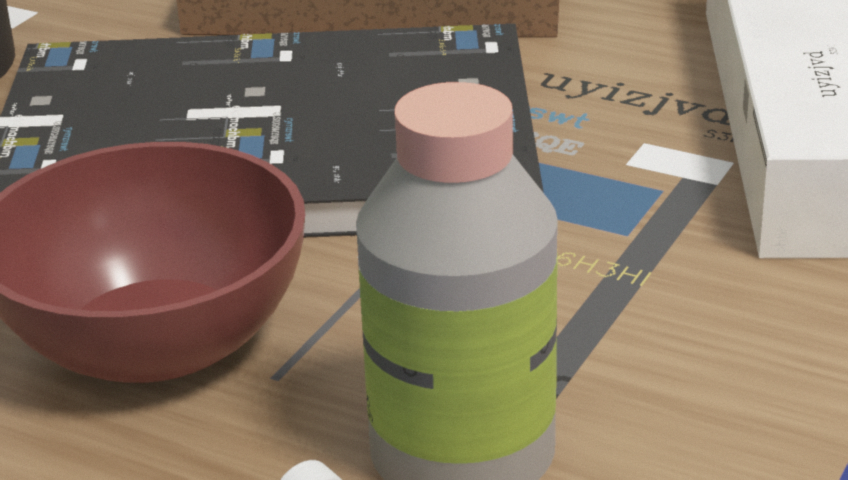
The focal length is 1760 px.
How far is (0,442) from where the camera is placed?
0.514 metres

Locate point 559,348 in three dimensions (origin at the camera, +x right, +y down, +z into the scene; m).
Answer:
(0.042, 0.034, 0.545)

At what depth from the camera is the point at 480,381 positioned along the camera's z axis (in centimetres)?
46.2

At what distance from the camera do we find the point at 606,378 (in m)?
0.531

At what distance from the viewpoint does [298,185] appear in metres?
0.606

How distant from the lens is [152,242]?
1.903ft

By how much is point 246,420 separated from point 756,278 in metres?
0.175

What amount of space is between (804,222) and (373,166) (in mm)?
149

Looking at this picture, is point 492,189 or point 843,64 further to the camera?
point 843,64

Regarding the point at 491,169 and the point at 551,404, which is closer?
the point at 491,169

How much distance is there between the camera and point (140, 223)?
1.904ft

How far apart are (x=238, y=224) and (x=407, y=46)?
0.503ft

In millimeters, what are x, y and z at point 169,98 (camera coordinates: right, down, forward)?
(-96, -54, 665)

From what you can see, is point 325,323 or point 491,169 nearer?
point 491,169

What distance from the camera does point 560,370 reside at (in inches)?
21.07

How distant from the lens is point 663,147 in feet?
2.135

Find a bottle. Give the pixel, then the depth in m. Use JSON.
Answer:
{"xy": [458, 297], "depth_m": 0.447}

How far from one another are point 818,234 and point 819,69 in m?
0.069
